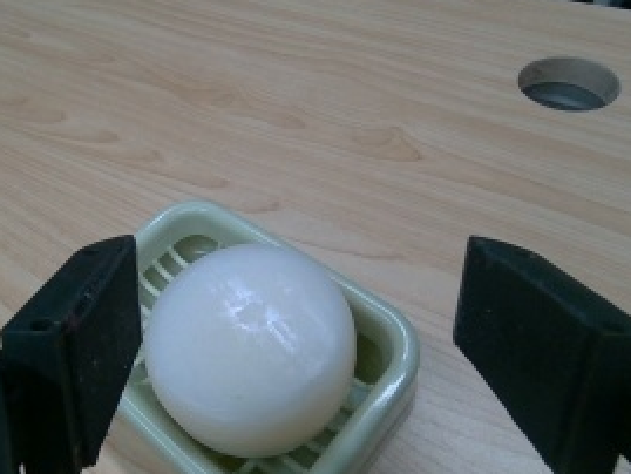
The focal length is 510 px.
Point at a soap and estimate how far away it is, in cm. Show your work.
Location: (249, 348)
Endpoints: (178, 273), (326, 421)
Apparent size = √((326 − 178)² + (421 − 273)²) = 209 px
Physical size ≈ 6.4 cm
Depth = focal length × physical size ÷ apparent size = 510 × 6.4 ÷ 209 = 15.6 cm
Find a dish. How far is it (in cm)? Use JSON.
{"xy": [395, 360], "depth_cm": 16.2}
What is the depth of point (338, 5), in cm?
35.9
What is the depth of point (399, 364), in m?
0.160
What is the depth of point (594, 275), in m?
0.204
